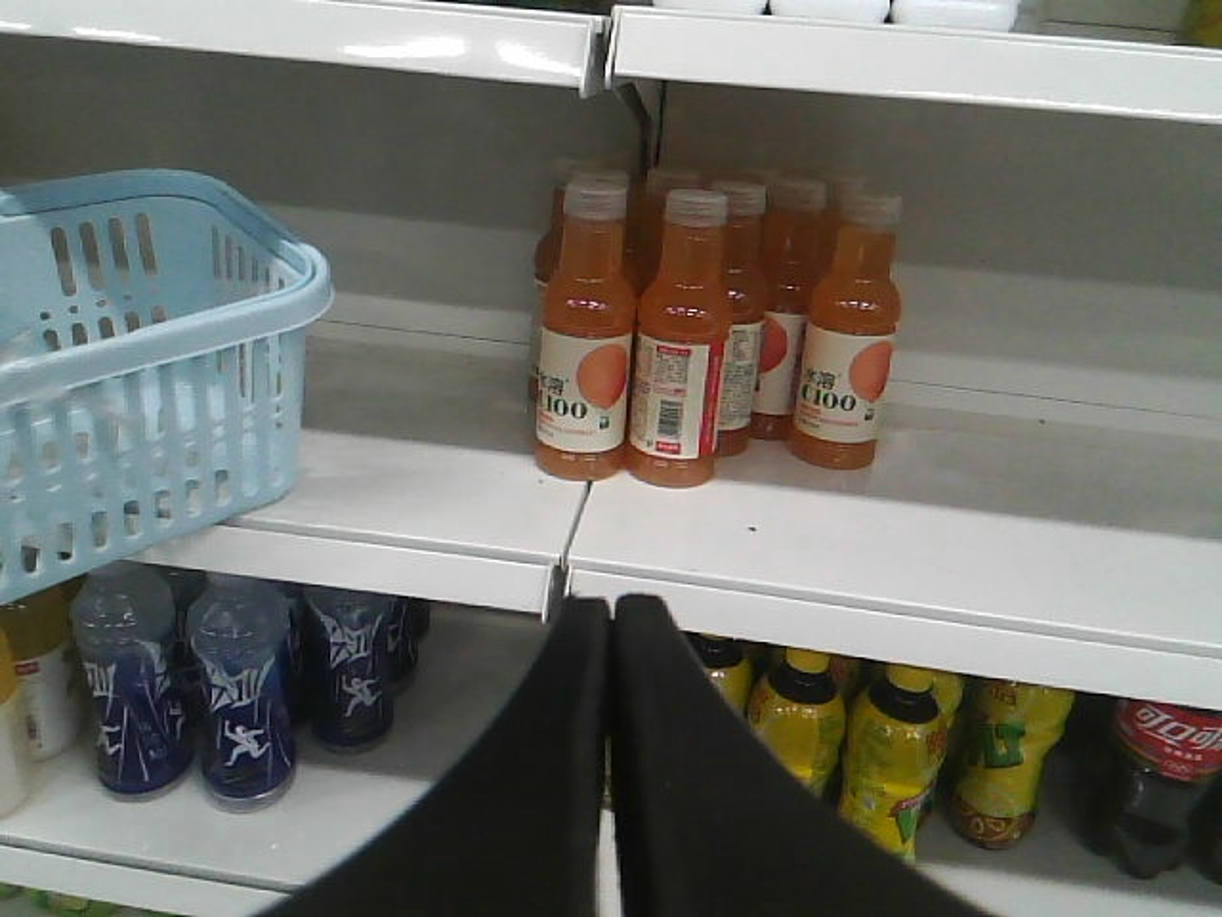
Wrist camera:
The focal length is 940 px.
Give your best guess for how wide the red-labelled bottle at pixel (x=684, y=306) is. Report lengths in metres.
0.056m
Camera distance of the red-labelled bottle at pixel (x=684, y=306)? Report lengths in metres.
0.612m
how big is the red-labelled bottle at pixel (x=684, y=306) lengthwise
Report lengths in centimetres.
19.9cm
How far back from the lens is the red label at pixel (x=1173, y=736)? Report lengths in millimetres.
691mm
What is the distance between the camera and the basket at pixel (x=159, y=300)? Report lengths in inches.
26.8in
